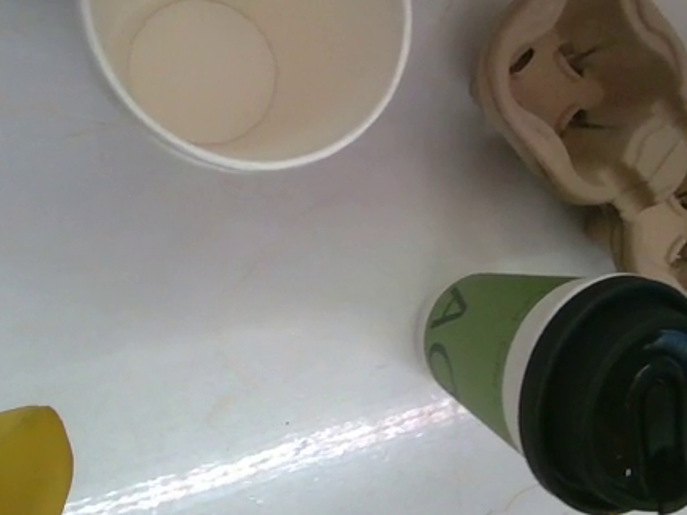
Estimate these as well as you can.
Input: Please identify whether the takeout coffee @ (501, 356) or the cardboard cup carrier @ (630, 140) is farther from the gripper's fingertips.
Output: the cardboard cup carrier
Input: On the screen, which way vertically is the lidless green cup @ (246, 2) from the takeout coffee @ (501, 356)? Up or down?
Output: up
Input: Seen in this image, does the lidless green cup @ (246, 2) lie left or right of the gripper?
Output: left
